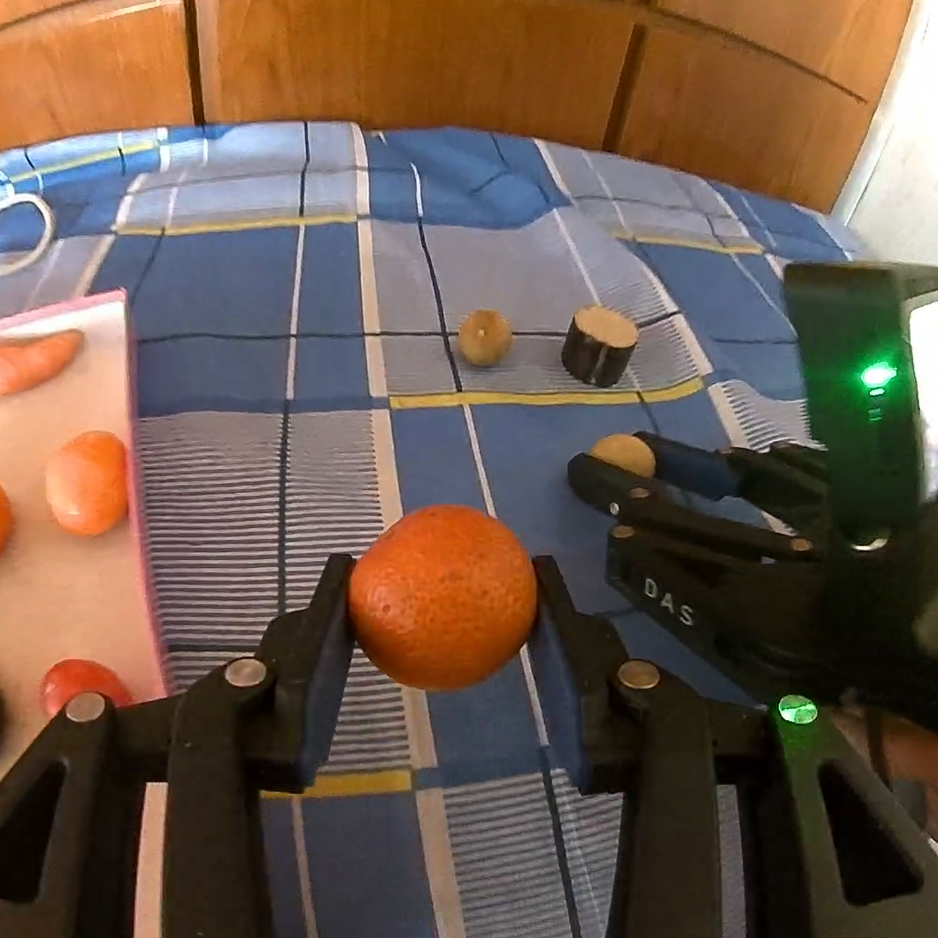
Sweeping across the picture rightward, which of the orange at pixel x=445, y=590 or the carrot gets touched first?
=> The carrot
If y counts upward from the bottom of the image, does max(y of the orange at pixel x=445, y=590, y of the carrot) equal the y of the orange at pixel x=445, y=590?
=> No
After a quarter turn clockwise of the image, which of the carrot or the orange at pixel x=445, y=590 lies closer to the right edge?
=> The carrot
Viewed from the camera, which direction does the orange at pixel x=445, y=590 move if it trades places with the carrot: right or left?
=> Left
